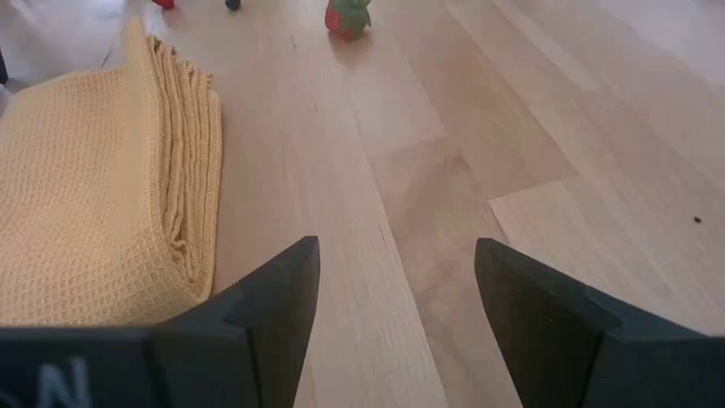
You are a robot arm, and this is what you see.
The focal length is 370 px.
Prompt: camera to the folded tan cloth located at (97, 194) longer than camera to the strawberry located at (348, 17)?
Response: no

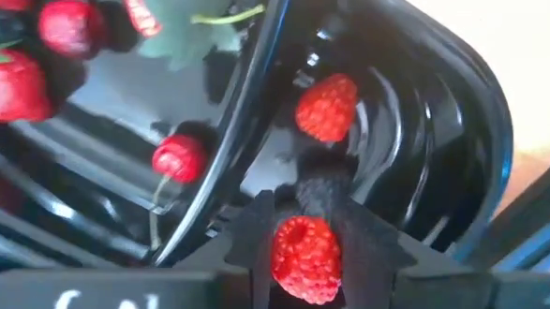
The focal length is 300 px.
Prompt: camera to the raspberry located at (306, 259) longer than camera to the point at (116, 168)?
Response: no

